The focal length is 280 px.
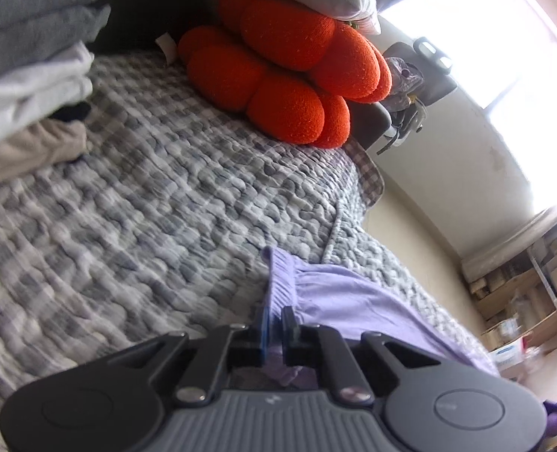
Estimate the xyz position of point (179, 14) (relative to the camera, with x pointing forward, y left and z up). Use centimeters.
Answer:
(38.2, 17.5, 39.3)

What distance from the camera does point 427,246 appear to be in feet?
6.460

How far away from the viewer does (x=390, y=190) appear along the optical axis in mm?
2157

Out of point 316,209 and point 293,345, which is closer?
point 293,345

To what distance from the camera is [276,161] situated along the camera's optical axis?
391 millimetres

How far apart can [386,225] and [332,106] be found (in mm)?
1349

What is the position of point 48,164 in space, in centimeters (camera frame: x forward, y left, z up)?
(17.6, 19.4, 5.7)

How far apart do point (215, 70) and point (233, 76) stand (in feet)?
0.094

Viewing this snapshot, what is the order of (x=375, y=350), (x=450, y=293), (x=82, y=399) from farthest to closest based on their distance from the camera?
(x=450, y=293) → (x=375, y=350) → (x=82, y=399)

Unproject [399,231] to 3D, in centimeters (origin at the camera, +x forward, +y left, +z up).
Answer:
(175.8, -80.8, -2.4)

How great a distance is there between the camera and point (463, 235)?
2.115 meters

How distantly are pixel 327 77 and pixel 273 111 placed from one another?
0.107 metres

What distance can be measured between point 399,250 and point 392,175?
2.760 feet

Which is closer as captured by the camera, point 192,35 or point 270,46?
point 270,46

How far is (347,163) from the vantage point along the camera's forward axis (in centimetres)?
60.2

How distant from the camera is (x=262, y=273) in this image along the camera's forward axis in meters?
0.240

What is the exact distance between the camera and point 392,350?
0.273 feet

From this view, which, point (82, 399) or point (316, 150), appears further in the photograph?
point (316, 150)

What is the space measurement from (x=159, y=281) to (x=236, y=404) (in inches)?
5.60

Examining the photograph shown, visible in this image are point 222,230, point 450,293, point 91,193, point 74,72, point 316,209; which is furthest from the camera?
point 450,293

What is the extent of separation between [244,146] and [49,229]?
0.828ft

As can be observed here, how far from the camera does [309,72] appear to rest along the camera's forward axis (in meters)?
0.394

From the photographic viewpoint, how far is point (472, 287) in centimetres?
199.2
